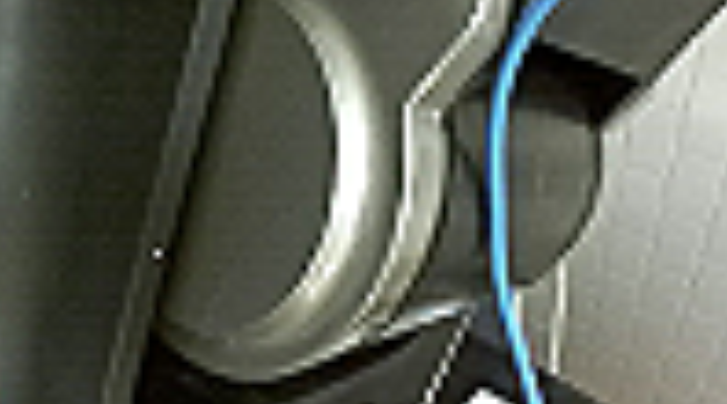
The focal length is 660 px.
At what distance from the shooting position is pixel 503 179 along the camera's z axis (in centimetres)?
19.3

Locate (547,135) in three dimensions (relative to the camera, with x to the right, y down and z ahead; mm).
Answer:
(59, -22, 223)

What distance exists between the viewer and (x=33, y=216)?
17.4cm

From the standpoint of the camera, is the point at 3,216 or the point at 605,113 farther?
the point at 605,113

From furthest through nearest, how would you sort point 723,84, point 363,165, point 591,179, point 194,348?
point 723,84 → point 591,179 → point 194,348 → point 363,165

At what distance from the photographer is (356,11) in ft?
0.53

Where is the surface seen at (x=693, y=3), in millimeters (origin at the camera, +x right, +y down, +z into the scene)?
(104, -63, 223)

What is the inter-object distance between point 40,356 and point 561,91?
0.19 m

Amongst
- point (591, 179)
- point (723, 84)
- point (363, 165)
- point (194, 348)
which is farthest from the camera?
point (723, 84)

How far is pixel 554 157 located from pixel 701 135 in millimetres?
974

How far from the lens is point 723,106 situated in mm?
1033

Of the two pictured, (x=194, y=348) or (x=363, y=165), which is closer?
(x=363, y=165)

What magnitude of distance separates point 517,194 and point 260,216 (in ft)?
0.28

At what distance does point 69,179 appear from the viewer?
0.572 ft

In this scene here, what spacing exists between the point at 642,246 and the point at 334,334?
1273mm

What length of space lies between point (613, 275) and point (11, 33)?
1418mm

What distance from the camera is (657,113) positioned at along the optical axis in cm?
110.5

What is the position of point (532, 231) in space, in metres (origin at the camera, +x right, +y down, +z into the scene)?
(0.056, 0.010, 0.232)

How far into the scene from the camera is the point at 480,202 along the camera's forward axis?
18.9 cm

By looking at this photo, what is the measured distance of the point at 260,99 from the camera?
0.555ft

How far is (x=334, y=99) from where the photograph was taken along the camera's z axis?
158mm
